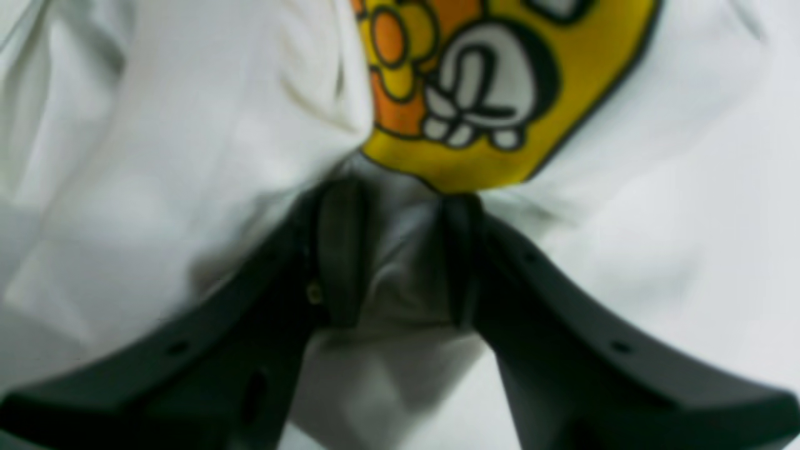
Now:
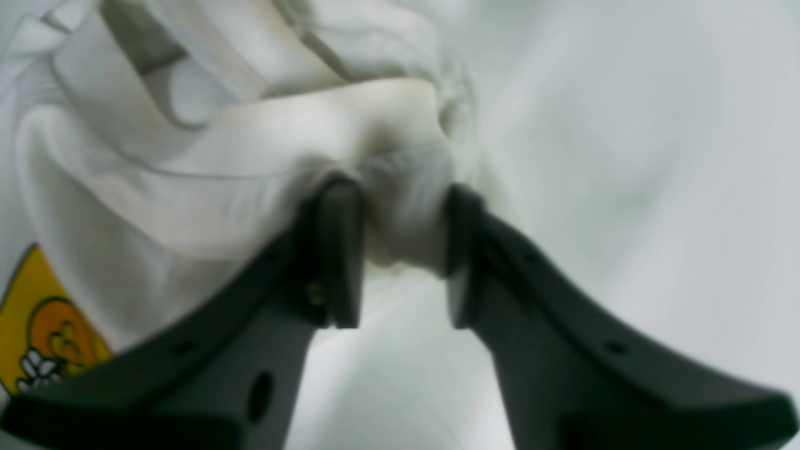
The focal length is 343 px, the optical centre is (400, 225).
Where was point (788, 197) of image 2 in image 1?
out of view
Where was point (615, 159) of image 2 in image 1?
out of view
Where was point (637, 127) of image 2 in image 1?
out of view
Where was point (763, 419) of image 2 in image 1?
on the gripper
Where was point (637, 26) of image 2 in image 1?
out of view
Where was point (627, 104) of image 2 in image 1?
out of view
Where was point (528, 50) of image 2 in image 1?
out of view
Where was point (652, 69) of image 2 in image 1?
out of view
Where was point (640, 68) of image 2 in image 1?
out of view
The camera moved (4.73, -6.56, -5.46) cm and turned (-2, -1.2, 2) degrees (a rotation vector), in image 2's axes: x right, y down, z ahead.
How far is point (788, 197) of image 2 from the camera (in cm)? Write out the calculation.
Same point in image 1: out of view, so can't triangulate
Depth ≈ 17.6 cm
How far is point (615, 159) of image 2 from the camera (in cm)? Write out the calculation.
Same point in image 1: out of view, so can't triangulate
Depth ≈ 17.4 cm
